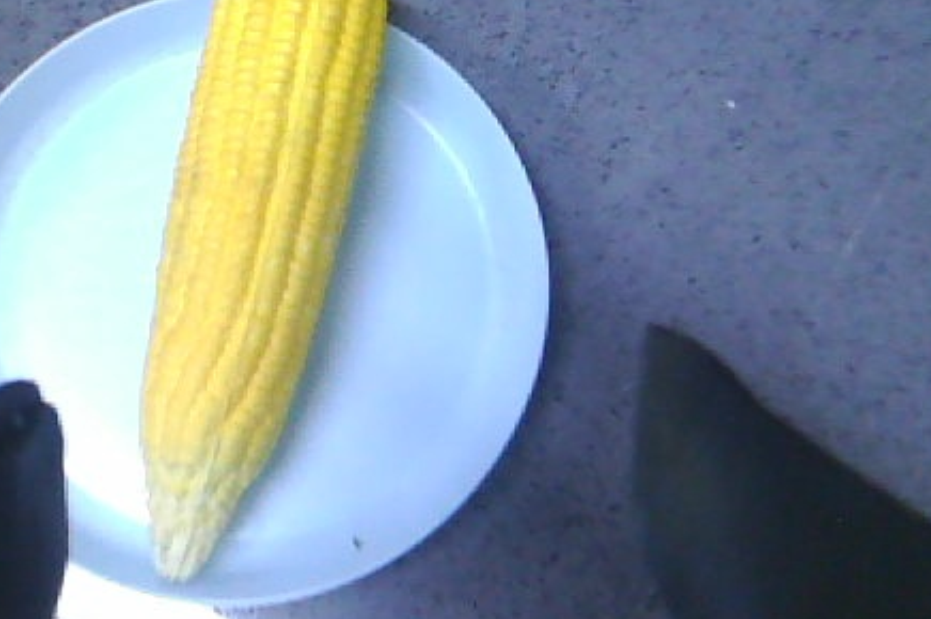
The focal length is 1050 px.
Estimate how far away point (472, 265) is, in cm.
31.4
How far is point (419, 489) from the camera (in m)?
0.293
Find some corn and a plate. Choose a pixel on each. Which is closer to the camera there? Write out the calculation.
Corn: pixel (272, 141), depth ≈ 27.6 cm
Plate: pixel (50, 208), depth ≈ 32.5 cm
Depths: 27.6 < 32.5
Closer: corn
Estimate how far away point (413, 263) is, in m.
0.318
